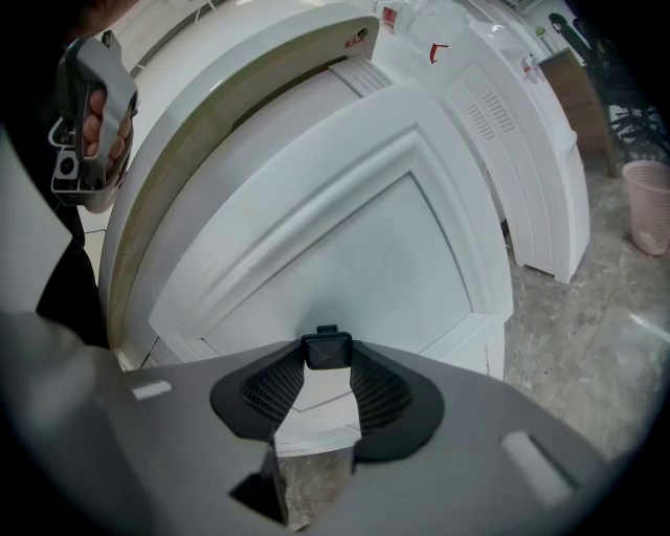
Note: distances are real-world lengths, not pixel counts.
How far is point (253, 154) from point (201, 153)?
Roughly 5.7 cm.
How far does the camera sit from point (253, 154)?
Roughly 11.3 cm.
how far away is point (201, 153) from the camera in this shot
Roughly 10.5 cm.
